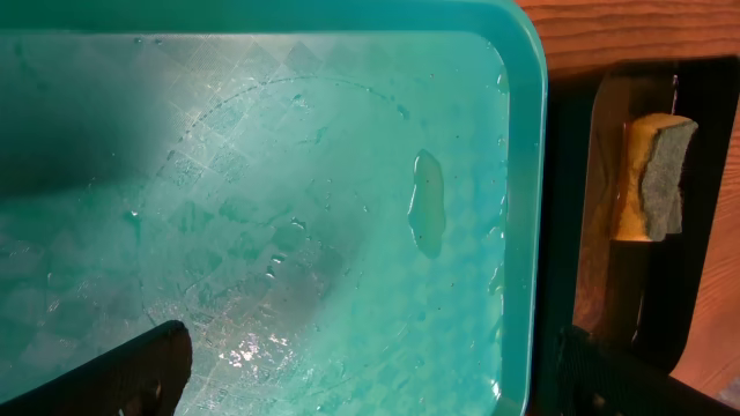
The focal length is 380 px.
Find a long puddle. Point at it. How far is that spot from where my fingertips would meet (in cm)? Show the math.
Where the fingertips would meet: pixel (368, 341), depth: about 9.5 cm
Long puddle: pixel (426, 217), depth: about 20.6 cm
Forward = object depth - fingertip depth = 20.6 - 9.5 = 11.1 cm
Right of the fingertips: about 3.0 cm
Down from the fingertips: about -2.9 cm
Total distance = sqrt(forward^2 + right^2 + down^2) = sqrt(11.1^2 + 3.0^2 + (-2.9)^2) = 11.9 cm
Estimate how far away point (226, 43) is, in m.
0.138
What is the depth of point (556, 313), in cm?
24.0
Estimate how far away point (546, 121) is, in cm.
21.0
